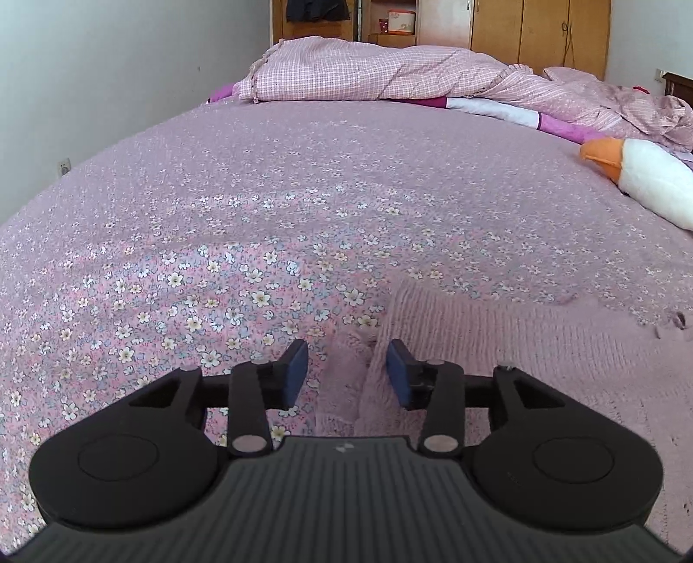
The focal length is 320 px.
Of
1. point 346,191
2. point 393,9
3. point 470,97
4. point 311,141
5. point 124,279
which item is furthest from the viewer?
point 393,9

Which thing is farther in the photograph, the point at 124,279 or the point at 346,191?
the point at 346,191

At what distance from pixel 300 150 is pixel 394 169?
13.4 cm

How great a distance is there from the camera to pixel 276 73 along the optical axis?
68.1cm

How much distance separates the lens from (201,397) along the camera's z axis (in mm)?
83

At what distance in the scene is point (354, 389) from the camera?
5.81 inches

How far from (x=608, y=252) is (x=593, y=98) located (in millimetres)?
1003

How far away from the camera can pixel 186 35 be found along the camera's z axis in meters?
1.482

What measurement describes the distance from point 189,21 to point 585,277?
7.909 feet

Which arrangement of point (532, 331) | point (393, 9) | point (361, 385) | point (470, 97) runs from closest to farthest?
point (361, 385), point (532, 331), point (470, 97), point (393, 9)

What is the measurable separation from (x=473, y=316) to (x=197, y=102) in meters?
2.338

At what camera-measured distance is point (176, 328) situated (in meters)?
0.175

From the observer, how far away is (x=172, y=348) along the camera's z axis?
0.164m

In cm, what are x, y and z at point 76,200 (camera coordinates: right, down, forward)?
(-36.7, -9.8, 31.4)

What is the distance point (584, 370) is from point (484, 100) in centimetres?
84.9

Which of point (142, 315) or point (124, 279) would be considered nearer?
point (142, 315)

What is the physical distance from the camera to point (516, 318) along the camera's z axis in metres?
0.176

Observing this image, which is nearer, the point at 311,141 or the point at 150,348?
the point at 150,348

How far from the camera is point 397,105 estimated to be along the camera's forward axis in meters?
0.708

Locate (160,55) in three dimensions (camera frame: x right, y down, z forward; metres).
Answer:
(-1.117, -1.295, 1.359)

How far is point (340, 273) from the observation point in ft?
0.711

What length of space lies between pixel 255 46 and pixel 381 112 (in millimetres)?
2539

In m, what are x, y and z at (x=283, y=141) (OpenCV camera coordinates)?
(-0.094, -0.193, 0.443)
